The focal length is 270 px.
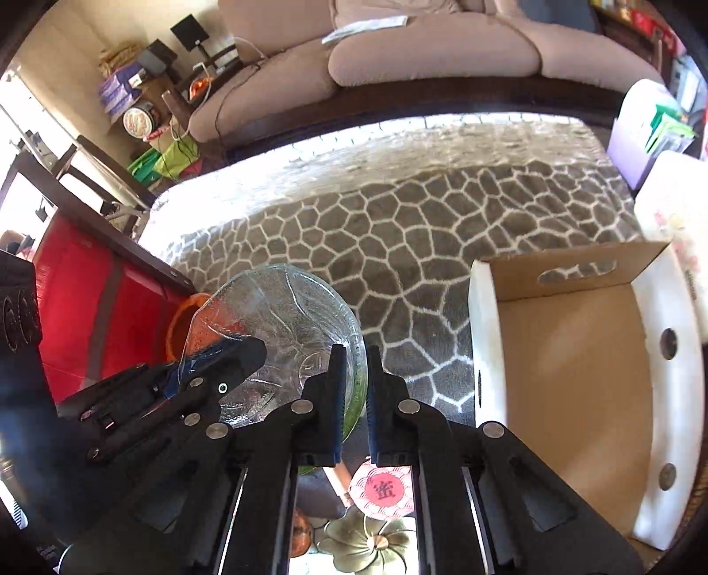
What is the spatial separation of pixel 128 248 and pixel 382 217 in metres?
0.270

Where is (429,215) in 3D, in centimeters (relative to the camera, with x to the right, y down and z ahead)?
(7.3, -6.6, 24.5)

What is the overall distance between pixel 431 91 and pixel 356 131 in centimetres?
48.9

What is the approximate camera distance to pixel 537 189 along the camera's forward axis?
216 mm

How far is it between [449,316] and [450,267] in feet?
0.141

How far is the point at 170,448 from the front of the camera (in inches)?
2.41

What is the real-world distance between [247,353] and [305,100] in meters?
0.838

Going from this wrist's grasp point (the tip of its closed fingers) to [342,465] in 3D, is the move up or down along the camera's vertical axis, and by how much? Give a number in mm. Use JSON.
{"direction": "down", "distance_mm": 96}

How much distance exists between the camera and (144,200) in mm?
1047

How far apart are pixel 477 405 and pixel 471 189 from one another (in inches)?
7.80

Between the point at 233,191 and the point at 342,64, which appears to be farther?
the point at 342,64

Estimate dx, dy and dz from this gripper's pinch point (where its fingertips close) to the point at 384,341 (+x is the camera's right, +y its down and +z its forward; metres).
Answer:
(0.024, 0.007, 0.080)

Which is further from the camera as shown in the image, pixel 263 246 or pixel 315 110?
pixel 315 110

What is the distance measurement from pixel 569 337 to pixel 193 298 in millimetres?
323

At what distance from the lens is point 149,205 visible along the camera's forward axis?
1.048 meters

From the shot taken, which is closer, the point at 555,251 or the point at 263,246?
the point at 555,251

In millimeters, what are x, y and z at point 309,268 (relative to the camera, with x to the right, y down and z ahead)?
(-42, -16, 265)

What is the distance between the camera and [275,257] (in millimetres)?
288

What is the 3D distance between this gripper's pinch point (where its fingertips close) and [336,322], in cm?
2.2

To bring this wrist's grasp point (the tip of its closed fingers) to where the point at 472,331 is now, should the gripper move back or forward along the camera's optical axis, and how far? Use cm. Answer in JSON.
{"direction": "forward", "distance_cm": 4.8}

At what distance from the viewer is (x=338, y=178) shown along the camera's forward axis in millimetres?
310

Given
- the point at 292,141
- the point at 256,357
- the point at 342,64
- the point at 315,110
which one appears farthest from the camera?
the point at 292,141

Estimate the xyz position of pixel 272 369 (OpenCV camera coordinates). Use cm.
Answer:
(-4.7, 4.9, 15.0)

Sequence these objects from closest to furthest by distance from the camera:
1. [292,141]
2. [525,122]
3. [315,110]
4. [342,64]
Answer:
[525,122]
[342,64]
[315,110]
[292,141]

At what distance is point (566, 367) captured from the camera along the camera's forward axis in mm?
148

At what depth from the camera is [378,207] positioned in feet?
0.883

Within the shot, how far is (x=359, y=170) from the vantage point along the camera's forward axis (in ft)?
0.998
